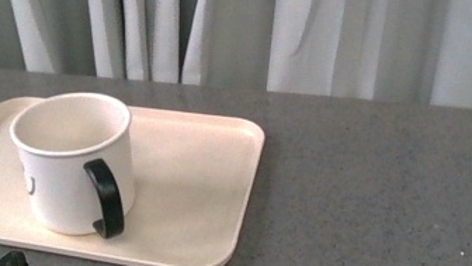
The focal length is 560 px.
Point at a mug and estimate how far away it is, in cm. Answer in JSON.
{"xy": [72, 137], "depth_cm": 49.4}
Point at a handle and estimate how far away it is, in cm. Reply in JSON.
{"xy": [110, 225], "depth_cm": 42.6}
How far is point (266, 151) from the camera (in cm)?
57.1
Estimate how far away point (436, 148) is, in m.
0.58
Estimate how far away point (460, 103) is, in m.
0.64
